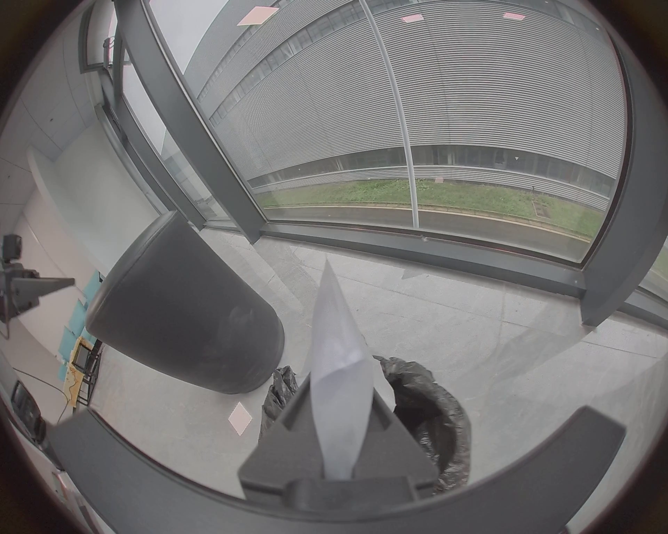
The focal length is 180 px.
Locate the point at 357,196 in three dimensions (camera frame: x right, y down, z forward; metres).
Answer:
(0.080, -0.239, 0.579)

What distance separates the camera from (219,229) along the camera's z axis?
1559mm

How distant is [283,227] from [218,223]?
42.72 inches

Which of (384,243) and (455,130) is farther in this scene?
(384,243)

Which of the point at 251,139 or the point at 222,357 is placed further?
the point at 251,139

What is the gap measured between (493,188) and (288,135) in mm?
613

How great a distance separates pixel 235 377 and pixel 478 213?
730mm

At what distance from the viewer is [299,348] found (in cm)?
49.0

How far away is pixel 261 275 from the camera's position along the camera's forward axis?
785 mm

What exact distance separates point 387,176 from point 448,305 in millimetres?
386

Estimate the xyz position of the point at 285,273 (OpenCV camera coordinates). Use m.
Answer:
(-0.195, 0.024, 0.732)

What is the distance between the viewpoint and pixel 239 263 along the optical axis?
93.5cm

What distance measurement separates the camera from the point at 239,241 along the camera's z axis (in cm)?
114.0

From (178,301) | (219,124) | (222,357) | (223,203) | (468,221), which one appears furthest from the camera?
(223,203)

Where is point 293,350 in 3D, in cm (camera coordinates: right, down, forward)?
(-11.4, 23.8, 49.1)

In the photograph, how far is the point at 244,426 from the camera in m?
0.37

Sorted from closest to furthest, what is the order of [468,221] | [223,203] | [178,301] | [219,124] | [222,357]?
[178,301]
[222,357]
[468,221]
[219,124]
[223,203]

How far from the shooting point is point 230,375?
1.129 ft

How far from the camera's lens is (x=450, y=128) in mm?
281

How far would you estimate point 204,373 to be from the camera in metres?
0.30

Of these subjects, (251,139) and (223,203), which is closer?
(251,139)

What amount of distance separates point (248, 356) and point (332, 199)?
0.57m

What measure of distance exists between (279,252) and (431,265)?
66.2 centimetres
